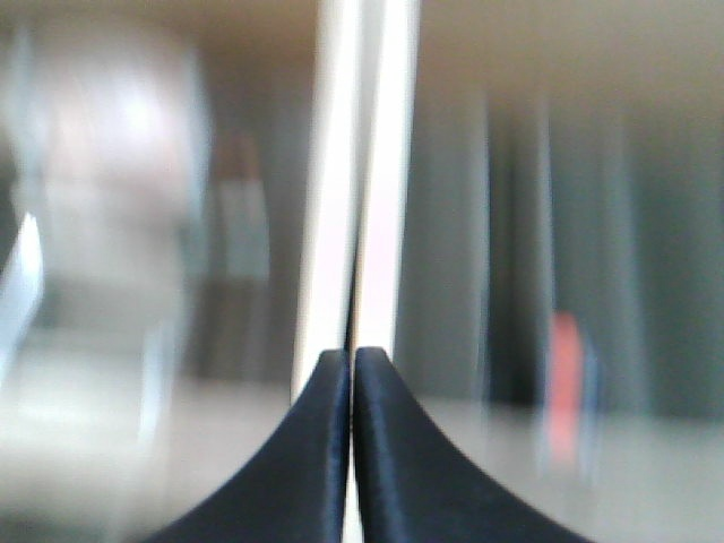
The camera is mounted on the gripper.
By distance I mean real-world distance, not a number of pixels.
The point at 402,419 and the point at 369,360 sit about 23 mm from each other.
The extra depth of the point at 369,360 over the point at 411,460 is 33 mm.
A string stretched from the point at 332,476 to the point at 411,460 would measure 11 mm.
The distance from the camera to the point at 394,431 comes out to 84 mm.
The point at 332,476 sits 73 mm from the camera.
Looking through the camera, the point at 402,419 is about 88 mm away.
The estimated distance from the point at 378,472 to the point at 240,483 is 18 mm.
